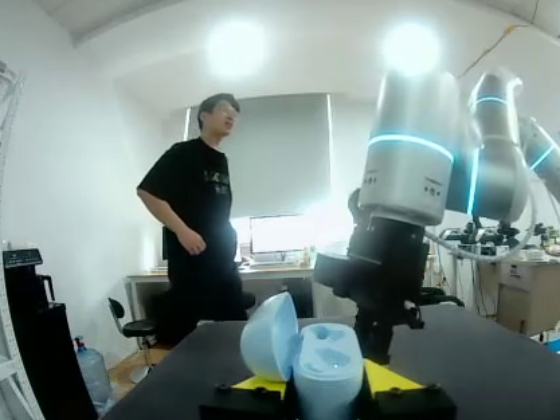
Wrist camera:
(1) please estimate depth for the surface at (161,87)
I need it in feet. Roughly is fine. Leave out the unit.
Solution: 8
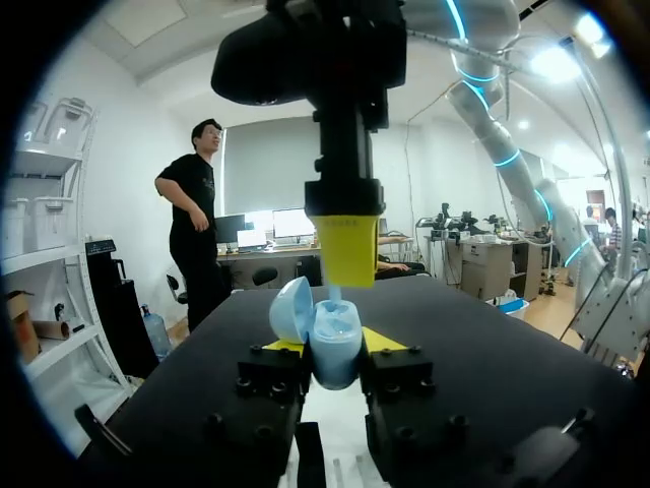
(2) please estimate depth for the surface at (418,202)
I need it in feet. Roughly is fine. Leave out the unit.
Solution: 9
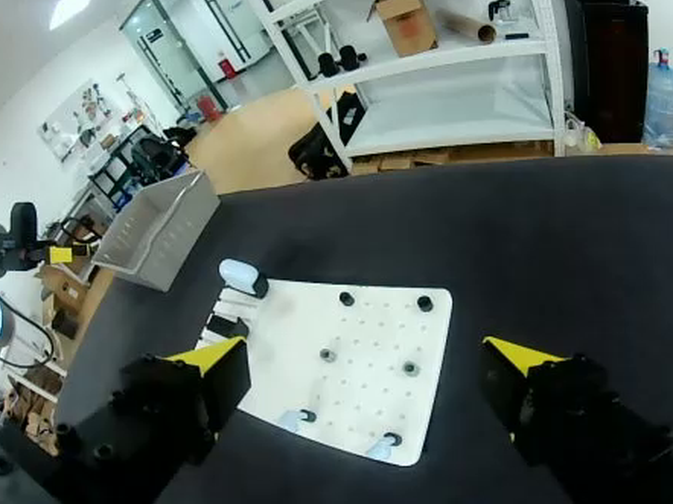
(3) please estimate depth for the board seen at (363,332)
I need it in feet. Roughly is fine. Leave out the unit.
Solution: 1
